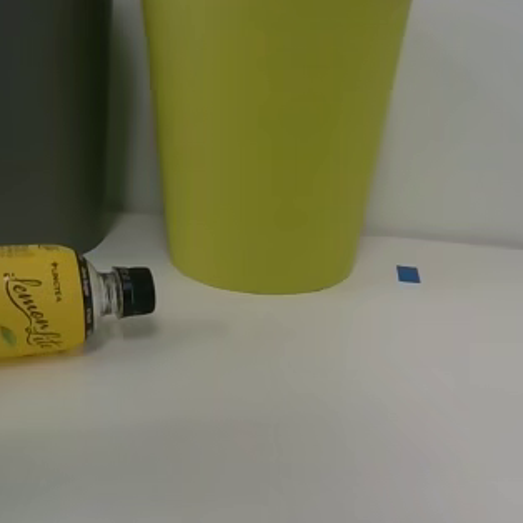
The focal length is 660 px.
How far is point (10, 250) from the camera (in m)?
0.368
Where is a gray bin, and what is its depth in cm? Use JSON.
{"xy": [20, 74], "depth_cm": 42.9}
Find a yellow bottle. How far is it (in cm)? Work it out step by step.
Pixel: (20, 305)
Edges: (42, 246), (47, 356)
Apparent size = √((47 - 42)² + (356 - 246)²) = 110 px
Physical size ≈ 6.3 cm
Depth = focal length × physical size / apparent size = 660 × 6.3 / 110 = 37.8 cm
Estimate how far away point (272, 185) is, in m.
0.460
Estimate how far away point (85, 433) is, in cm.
33.1
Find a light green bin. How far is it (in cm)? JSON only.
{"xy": [268, 105], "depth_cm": 42.8}
